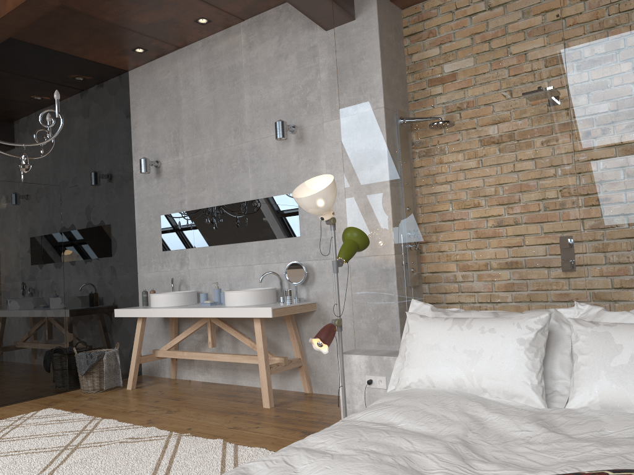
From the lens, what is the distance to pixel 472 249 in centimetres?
312

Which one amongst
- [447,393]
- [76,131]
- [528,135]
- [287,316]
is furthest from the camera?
[76,131]

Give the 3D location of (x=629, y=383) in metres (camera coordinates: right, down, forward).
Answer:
(1.20, 0.56, 2.10)

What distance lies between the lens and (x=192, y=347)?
5.46m

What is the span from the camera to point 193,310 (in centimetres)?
462

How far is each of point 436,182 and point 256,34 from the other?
8.61 ft

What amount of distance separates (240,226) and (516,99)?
111 inches

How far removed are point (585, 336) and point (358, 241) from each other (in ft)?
4.63

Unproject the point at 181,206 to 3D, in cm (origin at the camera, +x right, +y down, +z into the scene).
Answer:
(-138, -32, 558)

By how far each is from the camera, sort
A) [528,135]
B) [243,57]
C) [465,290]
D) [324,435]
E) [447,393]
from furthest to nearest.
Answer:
[243,57] → [465,290] → [528,135] → [447,393] → [324,435]

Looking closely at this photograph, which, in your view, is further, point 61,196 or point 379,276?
point 61,196

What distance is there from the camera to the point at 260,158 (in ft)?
16.2

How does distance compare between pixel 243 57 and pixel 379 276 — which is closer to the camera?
pixel 379 276

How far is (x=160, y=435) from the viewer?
358 cm

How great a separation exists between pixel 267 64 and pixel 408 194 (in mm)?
2246

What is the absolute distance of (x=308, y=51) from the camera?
463 cm

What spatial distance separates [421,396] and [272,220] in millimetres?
2685

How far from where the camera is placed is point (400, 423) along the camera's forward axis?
221 centimetres

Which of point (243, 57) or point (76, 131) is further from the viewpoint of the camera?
point (76, 131)

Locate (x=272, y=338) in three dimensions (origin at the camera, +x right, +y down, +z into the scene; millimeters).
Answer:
(-396, 894, 4847)

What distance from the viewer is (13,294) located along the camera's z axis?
4949 mm

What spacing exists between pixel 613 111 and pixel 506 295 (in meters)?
1.07

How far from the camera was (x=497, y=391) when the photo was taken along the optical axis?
240 cm
